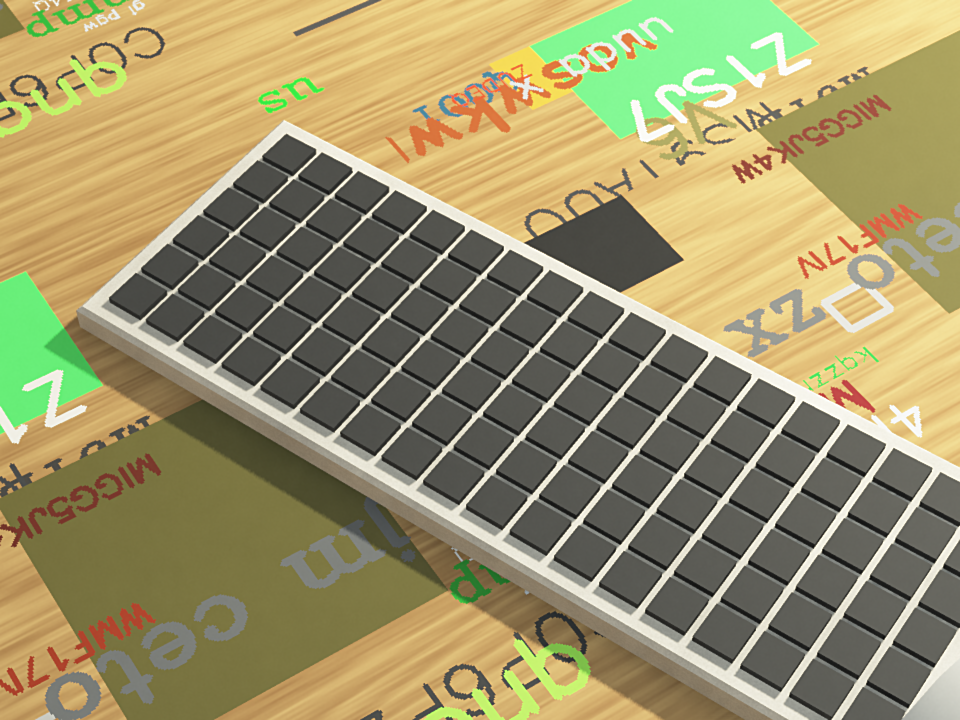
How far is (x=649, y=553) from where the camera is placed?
2.285 feet

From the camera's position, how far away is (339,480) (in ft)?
2.42

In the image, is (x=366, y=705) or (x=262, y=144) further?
(x=262, y=144)

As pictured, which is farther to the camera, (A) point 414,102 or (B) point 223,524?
(A) point 414,102

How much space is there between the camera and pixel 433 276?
0.78 meters

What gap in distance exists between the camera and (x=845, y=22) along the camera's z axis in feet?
2.94

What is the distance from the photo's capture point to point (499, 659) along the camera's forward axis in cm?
68.9

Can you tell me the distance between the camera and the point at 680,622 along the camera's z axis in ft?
2.23

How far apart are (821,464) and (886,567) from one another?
0.05 m

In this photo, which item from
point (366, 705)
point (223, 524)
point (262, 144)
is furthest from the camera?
point (262, 144)

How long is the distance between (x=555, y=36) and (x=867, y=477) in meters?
0.28

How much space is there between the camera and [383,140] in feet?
2.79

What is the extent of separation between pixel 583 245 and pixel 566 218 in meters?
0.02

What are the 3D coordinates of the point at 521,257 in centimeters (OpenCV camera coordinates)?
(1.6, -4.1, 78.4)

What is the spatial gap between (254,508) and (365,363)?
70 mm

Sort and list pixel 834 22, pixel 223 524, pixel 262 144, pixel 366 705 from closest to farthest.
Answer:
1. pixel 366 705
2. pixel 223 524
3. pixel 262 144
4. pixel 834 22

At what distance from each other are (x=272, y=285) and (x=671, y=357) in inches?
6.25

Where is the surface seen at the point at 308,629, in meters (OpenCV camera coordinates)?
(-0.061, 0.095, 0.697)

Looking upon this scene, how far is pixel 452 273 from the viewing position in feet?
2.56

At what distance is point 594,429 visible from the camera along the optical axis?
735 millimetres

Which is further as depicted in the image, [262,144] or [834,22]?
[834,22]

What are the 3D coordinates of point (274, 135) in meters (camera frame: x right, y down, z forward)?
(-0.087, -0.095, 0.832)

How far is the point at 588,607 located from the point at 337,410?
0.12m
